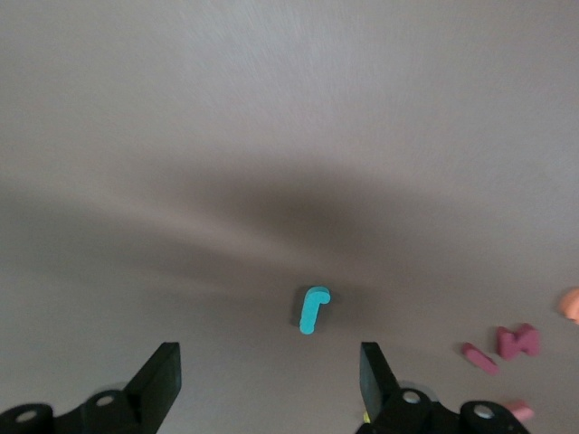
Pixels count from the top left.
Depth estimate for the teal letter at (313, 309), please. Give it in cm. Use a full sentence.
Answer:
The distance from the camera to the teal letter at (313, 309) is 22.7 centimetres.
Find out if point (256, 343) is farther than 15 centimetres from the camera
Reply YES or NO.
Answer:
YES
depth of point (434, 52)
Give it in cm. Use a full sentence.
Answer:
The depth of point (434, 52) is 19.0 centimetres.
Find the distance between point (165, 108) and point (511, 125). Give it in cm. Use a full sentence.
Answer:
The distance of point (165, 108) from point (511, 125) is about 19.9 centimetres.
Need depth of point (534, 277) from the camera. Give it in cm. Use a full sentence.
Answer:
Looking through the camera, point (534, 277) is about 22.7 centimetres away.
